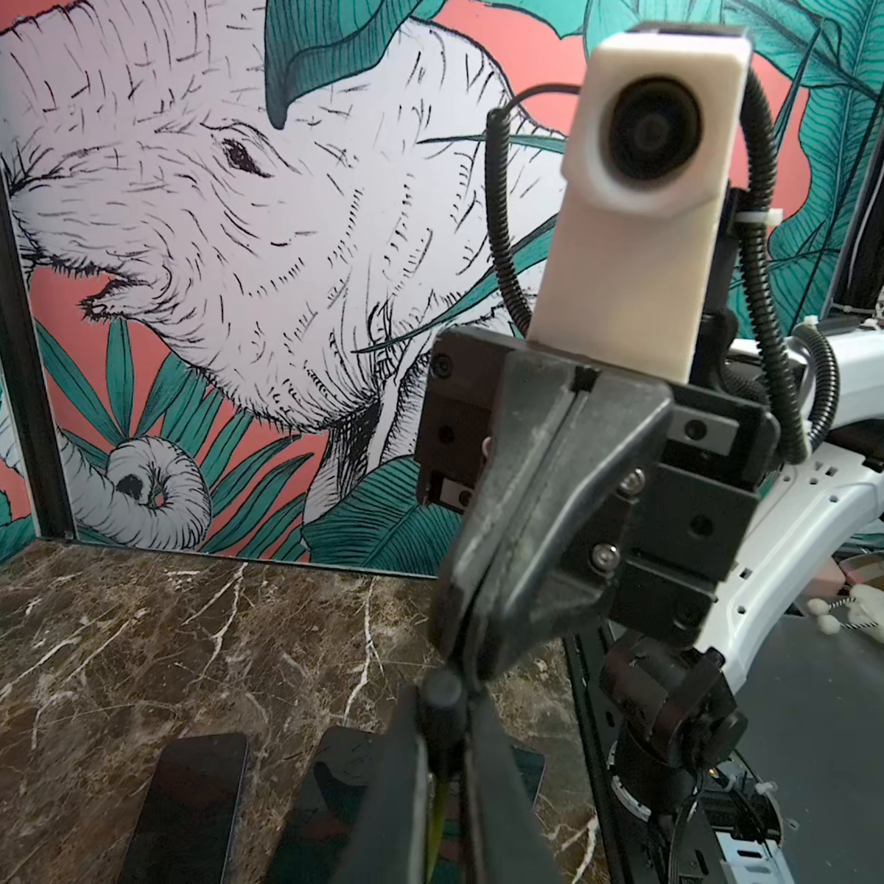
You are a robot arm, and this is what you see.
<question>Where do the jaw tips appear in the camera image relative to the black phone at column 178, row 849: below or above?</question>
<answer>above</answer>
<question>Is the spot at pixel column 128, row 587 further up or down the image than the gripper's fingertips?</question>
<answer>up</answer>
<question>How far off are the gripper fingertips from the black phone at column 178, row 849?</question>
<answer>0.401 m</answer>
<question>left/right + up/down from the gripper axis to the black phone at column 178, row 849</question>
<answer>left by 0.192 m, then down by 0.328 m</answer>
